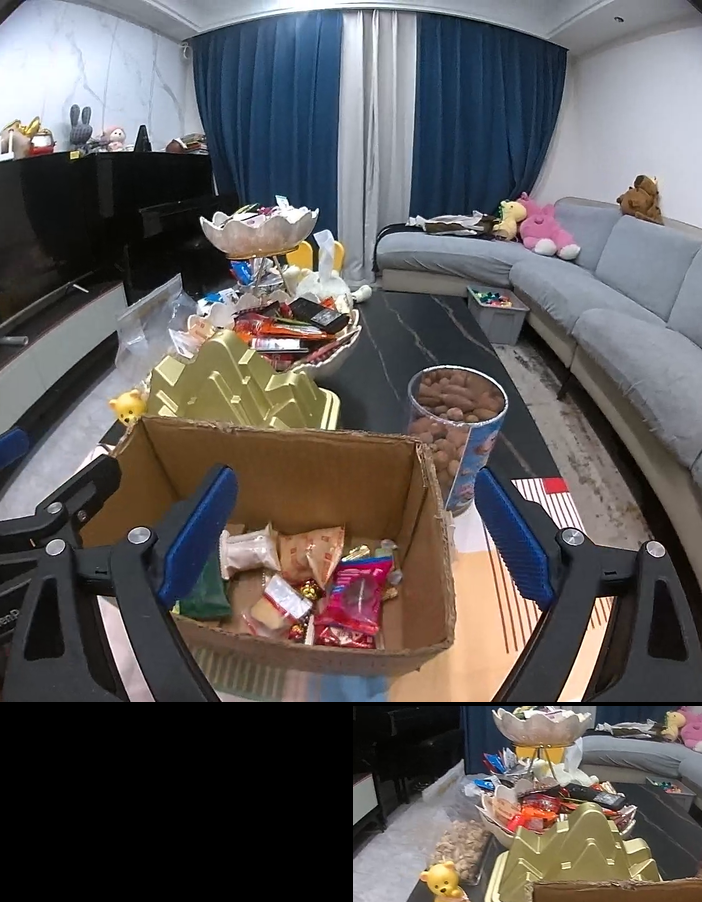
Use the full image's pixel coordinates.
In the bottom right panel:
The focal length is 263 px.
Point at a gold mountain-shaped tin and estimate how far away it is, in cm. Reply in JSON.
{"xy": [582, 845], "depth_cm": 25.9}
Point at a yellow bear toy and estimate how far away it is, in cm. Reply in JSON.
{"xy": [444, 888], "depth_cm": 34.9}
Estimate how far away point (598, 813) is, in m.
0.26
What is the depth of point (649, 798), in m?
0.87
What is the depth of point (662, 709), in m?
2.28
